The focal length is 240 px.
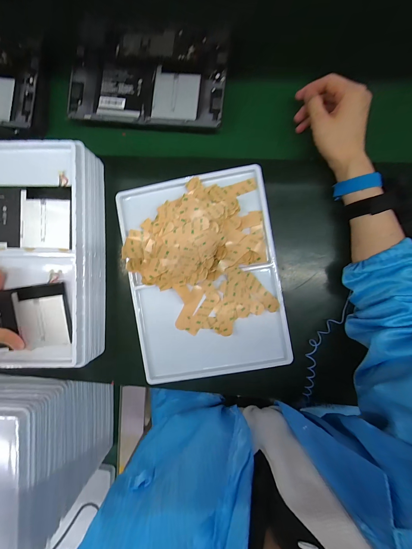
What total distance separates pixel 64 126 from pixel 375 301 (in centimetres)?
56.4

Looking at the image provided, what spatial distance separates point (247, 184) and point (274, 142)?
84 millimetres

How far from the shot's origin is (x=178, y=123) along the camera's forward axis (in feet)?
1.30

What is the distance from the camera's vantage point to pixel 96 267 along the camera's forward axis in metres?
0.39

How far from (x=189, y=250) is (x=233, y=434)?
0.25m

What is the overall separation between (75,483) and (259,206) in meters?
0.64

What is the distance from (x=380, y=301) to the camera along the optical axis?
1.101 feet

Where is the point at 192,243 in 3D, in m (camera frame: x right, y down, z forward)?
(-0.022, -0.050, 0.390)

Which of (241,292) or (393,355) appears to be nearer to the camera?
(393,355)

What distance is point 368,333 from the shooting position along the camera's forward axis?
1.065 feet

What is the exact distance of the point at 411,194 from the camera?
14.18 inches

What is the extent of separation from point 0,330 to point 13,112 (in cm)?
36.5

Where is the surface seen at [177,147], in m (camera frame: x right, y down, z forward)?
(-0.051, -0.223, 0.430)

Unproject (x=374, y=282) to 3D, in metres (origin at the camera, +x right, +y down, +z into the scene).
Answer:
(0.228, 0.011, 0.330)

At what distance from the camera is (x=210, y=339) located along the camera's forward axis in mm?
410

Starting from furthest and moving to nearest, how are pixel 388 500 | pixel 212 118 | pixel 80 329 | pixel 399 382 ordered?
1. pixel 212 118
2. pixel 80 329
3. pixel 399 382
4. pixel 388 500

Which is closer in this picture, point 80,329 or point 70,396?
point 80,329

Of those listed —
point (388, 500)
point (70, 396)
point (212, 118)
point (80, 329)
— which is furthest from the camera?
point (70, 396)

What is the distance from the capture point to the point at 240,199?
398 millimetres

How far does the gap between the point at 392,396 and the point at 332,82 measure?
0.41 metres

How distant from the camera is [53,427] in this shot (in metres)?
0.42

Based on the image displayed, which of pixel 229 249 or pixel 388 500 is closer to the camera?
pixel 388 500

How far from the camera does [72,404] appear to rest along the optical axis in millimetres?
478
